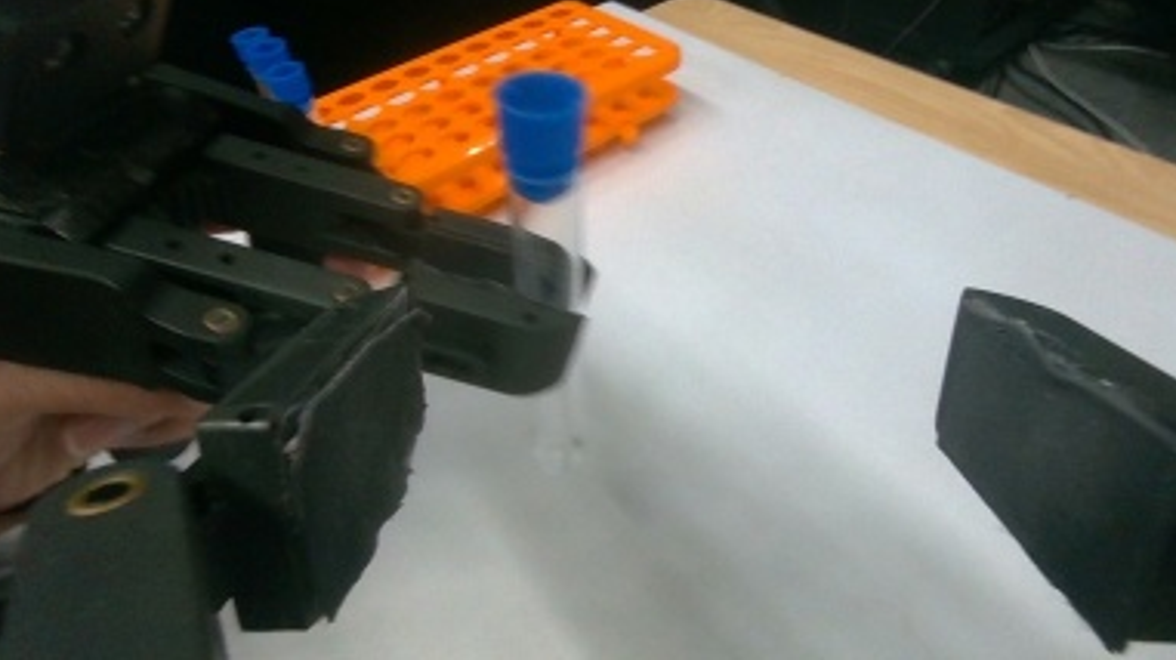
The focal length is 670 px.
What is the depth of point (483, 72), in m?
0.411
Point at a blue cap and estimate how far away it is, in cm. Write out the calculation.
Position in the image: (538, 97)
Edge pixels: (540, 72), (540, 202)
Size in the image = 202 - 72 = 130 px
Physical size ≈ 2.2 cm
Depth = focal length * physical size / size in the image = 670 * 2.2 / 130 = 11.3 cm
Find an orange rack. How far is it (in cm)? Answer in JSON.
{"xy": [421, 106], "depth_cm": 39.1}
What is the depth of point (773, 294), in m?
0.322
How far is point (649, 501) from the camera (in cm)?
25.3
